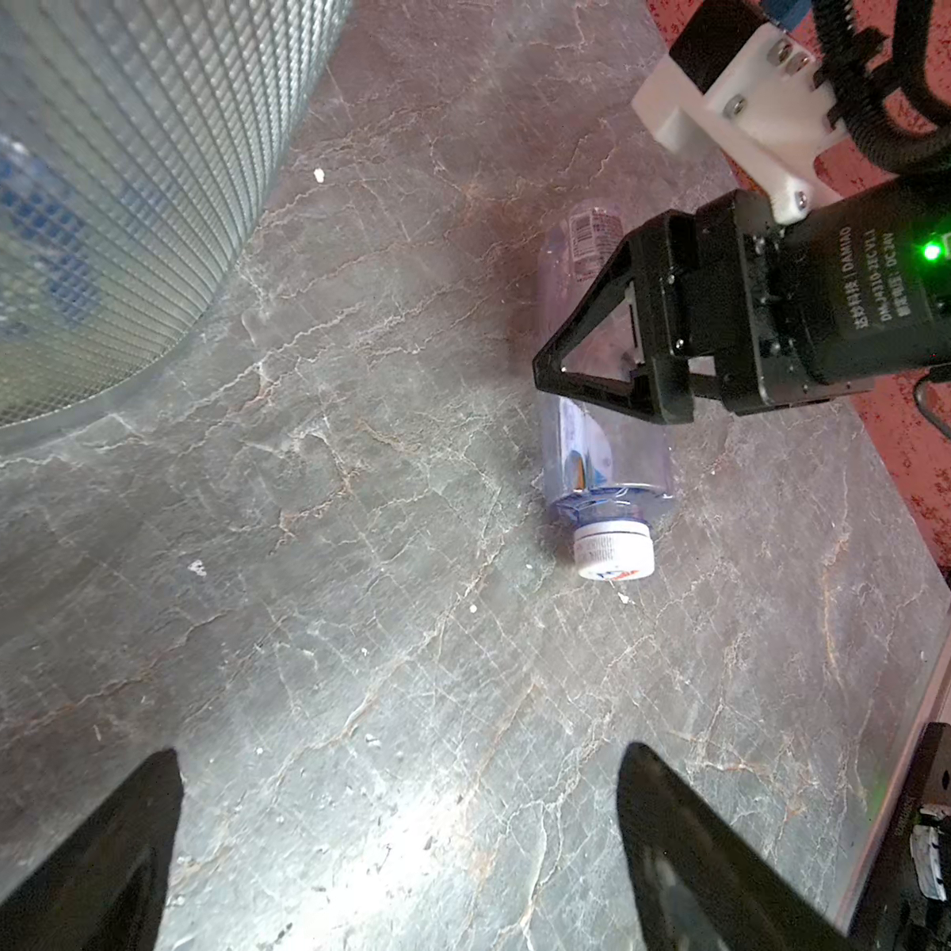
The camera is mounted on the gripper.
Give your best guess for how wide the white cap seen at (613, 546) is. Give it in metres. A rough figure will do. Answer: 0.03
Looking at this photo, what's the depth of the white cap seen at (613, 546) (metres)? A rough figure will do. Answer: 0.24
